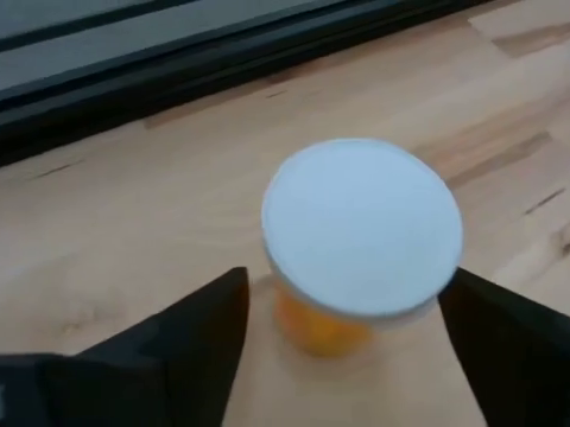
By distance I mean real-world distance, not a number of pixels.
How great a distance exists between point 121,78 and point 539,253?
199 mm

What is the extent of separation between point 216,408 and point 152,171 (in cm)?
11.3

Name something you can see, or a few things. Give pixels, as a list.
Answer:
- white cap (360,225)

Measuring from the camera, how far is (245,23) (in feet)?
0.666

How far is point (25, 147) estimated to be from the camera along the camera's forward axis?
171mm

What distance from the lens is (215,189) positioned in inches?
6.50

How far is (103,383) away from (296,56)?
18.9 centimetres

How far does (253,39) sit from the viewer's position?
0.639ft

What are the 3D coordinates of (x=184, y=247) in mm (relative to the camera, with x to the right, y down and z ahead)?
(-38, 13, 151)

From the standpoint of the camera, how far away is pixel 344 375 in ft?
0.424

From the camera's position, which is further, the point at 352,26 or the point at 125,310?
the point at 352,26

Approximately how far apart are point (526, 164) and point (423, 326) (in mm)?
101

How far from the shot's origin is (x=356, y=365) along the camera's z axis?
0.428 feet

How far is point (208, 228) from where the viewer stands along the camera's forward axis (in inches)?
6.14

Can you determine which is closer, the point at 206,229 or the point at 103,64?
the point at 206,229

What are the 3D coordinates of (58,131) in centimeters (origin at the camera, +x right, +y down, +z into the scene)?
(-9.8, -3.6, 17.4)

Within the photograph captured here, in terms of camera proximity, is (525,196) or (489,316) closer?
(489,316)

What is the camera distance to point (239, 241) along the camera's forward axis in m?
0.153
